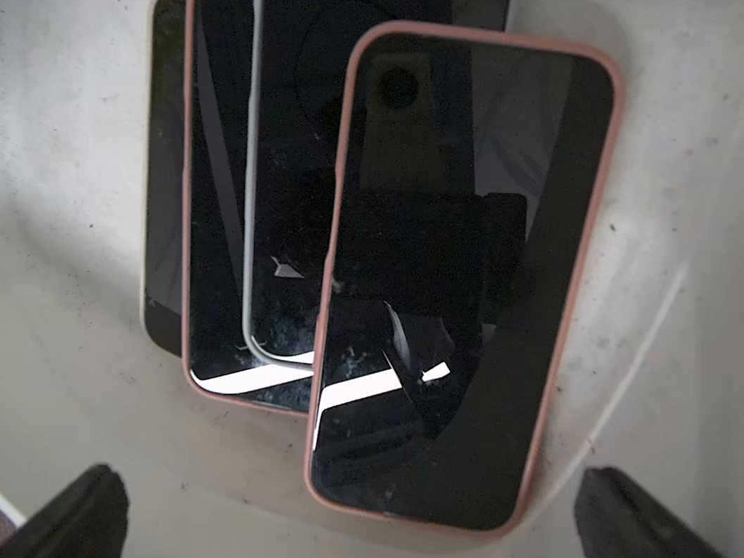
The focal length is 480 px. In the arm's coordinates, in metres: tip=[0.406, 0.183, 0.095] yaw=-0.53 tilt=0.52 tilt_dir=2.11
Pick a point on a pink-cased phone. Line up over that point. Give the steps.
Pink-cased phone: pixel (425, 29)
Spot straight below the gripper: (438, 351)
Error right in the picture ≈ -0.007 m
Error up in the picture ≈ 0.087 m
Picture right, in the arm's axes = (cos(yaw), sin(yaw)) = (cos(-0.53), sin(-0.53)) = (0.863, -0.506)
Picture up, in the arm's axes = (-sin(yaw), cos(yaw)) = (0.506, 0.863)
Move = error right * picture right + error up * picture up = -0.007 * (0.863, -0.506) + 0.087 * (0.506, 0.863) = (0.038, 0.079) m
Target = tip + move = (0.406, 0.183) + (0.038, 0.079) = (0.444, 0.262) m
Distance to move = sqrt(0.038^2 + 0.079^2) = 0.088 m
Lined up to begin with (within 0.02 m)? 0.088 >= 0.02, so no
